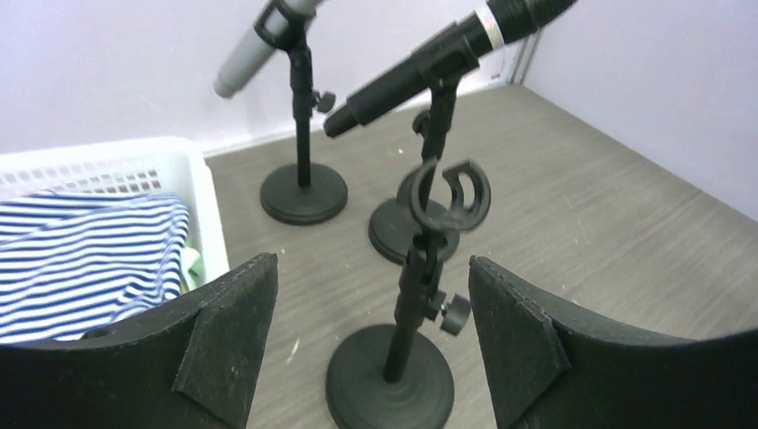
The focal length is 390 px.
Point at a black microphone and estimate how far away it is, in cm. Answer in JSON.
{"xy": [506, 20], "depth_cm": 28.9}
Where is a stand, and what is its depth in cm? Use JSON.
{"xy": [391, 388], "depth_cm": 32.3}
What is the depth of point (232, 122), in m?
0.570
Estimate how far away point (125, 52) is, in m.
0.446
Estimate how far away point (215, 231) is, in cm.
31.6
